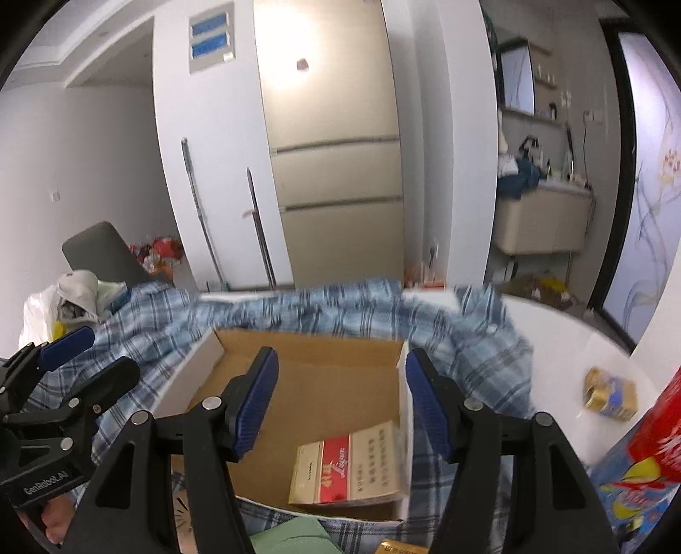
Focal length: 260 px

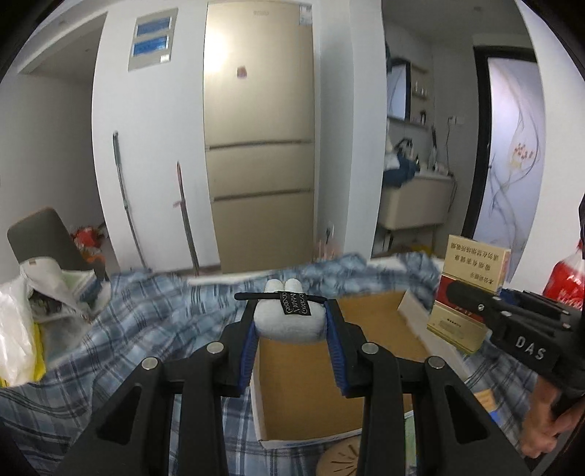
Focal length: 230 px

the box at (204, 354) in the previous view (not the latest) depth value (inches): 11.2
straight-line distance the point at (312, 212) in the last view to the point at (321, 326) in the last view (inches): 43.5
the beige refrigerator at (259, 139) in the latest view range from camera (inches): 37.0
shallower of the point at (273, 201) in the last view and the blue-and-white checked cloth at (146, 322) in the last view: blue-and-white checked cloth at (146, 322) in the last view
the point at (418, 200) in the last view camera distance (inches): 55.6
